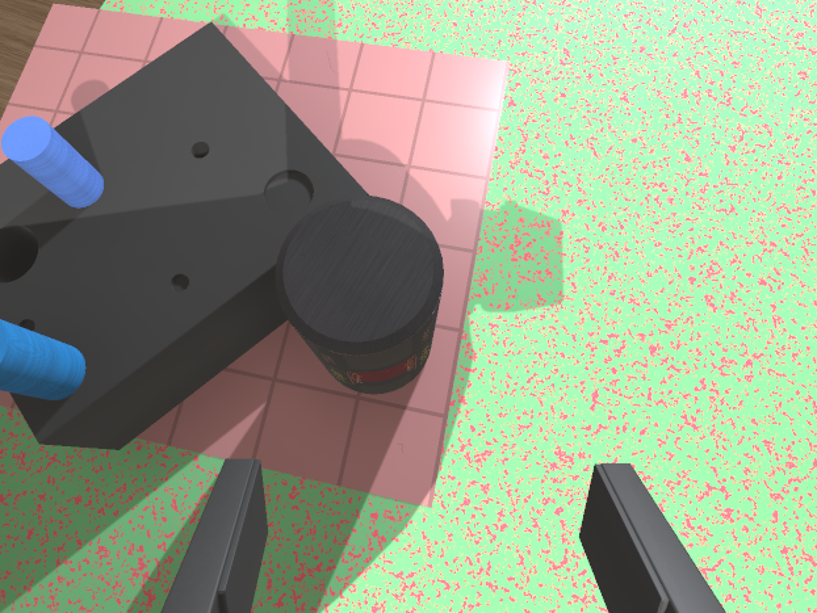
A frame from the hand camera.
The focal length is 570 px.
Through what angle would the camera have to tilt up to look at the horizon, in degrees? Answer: 74
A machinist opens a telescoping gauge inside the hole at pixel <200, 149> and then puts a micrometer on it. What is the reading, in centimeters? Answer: 1
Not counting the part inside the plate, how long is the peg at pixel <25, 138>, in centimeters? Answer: 5
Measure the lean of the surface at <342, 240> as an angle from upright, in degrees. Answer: 90
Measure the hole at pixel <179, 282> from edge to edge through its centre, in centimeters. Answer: 1
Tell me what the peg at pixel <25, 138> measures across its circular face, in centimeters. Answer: 2
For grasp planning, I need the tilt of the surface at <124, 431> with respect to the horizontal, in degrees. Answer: 90
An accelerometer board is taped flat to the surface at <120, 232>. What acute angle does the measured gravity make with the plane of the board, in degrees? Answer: 90
